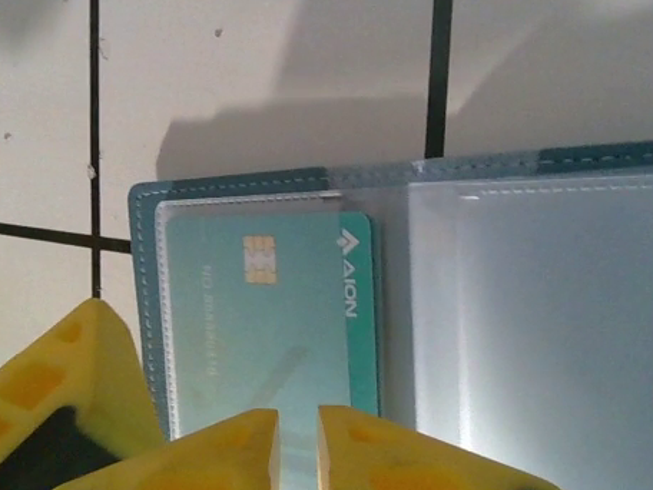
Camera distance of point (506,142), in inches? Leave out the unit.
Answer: 4.4
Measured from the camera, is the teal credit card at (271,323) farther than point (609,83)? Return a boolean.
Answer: True
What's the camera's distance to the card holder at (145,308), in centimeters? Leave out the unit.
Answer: 15.6
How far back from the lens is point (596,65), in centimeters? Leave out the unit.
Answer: 10.3
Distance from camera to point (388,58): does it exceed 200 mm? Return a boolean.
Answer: False
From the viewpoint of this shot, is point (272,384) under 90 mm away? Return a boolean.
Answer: False
